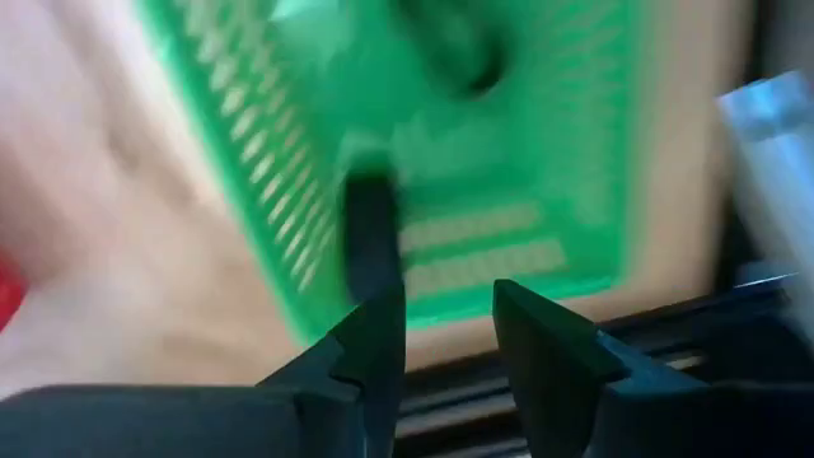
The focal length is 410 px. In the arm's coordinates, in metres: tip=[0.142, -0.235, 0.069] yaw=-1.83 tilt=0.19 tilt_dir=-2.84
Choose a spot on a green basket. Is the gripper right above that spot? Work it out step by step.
Green basket: pixel (318, 99)
Spot straight below the gripper: (416, 190)
Error right in the image ≈ -0.038 m
Error up in the image ≈ 0.039 m
Image right, in the arm's axes = (cos(yaw), sin(yaw)) = (cos(-1.83), sin(-1.83)) = (-0.256, -0.967)
Image up, in the arm's axes = (-sin(yaw), cos(yaw)) = (0.967, -0.256)
Move = error right × image right + error up × image up = -0.038 × (-0.256, -0.967) + 0.039 × (0.967, -0.256) = (0.047, 0.027) m
Target = tip + move = (0.142, -0.235) + (0.047, 0.027) = (0.189, -0.208) m
Length of the move = √(0.047² + 0.027²) = 0.054 m
Lined up (within 0.02 m)? 0.054 ≥ 0.02, so no
